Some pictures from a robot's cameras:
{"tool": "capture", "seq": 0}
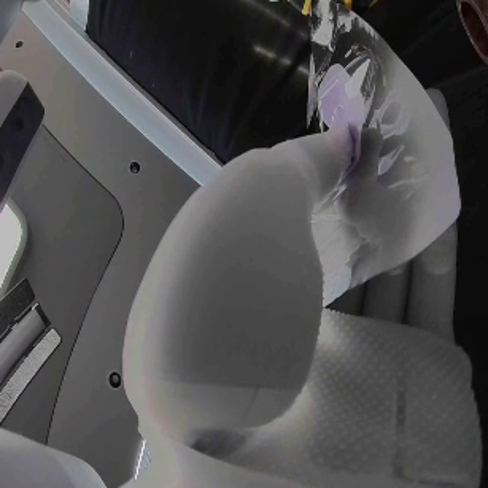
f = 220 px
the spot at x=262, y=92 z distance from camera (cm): 107.5
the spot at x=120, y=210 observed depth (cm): 121.0
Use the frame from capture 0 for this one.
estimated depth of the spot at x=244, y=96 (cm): 112.5
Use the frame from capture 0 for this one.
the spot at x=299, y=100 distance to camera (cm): 104.0
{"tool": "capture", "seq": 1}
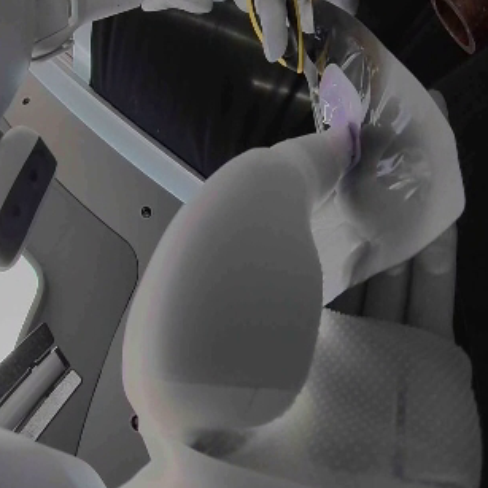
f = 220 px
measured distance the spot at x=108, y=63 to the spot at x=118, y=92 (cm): 18.4
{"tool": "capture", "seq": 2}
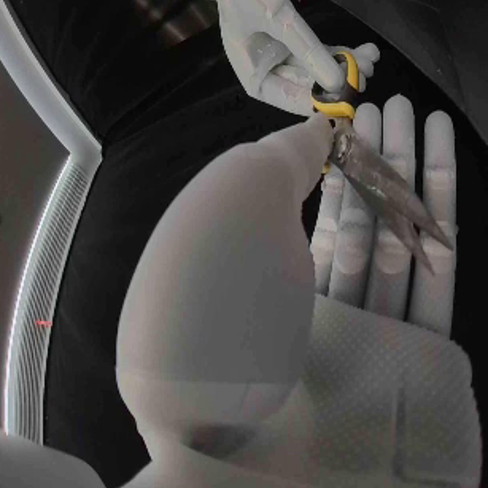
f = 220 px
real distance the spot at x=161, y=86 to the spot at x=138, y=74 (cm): 15.1
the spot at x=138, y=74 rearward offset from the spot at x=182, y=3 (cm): 24.2
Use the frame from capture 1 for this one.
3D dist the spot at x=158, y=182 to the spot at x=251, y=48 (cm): 92.9
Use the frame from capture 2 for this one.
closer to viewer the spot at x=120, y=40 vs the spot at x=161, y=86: spot at x=120, y=40
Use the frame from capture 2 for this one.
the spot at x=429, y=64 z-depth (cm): 13.9
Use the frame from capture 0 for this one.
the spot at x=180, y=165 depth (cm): 140.0
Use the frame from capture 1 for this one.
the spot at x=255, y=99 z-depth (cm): 107.1
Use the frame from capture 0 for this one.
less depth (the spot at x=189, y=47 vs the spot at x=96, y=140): spot at x=189, y=47
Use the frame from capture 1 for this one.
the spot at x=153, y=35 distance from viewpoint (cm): 93.8
